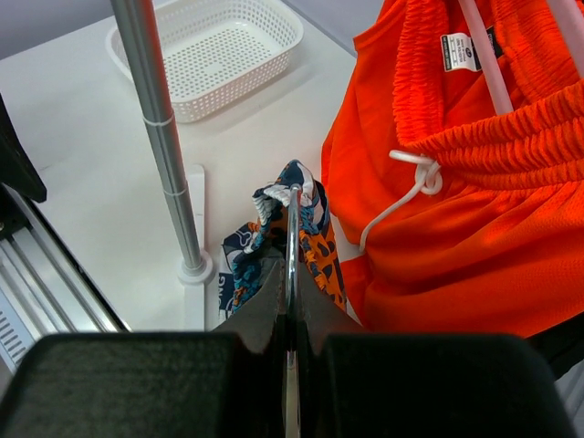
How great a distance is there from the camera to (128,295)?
1.750 ft

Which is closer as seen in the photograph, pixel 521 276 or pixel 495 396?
pixel 495 396

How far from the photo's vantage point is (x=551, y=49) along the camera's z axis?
0.218 m

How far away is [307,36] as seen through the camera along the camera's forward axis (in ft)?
2.755

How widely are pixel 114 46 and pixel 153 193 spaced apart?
0.287 metres

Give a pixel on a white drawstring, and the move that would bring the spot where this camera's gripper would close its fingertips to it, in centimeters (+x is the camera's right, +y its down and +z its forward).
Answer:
(432, 186), offset (12.1, -5.1, 16.0)

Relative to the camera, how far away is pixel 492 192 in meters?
0.226

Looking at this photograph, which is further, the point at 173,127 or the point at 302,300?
the point at 173,127

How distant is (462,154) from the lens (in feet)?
0.804

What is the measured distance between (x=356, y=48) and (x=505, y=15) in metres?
0.183

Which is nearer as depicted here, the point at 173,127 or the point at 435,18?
the point at 173,127

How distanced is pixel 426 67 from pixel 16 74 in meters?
0.771

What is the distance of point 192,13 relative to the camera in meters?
0.744

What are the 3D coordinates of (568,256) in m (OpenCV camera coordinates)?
(0.134, 0.017, 0.174)

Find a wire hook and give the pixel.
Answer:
(292, 229)

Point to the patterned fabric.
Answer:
[247, 241]

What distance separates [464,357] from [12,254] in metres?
0.675

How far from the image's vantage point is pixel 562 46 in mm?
211

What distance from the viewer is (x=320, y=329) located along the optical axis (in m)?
0.079

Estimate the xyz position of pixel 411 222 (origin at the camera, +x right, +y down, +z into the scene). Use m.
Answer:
(0.100, -0.001, 0.306)
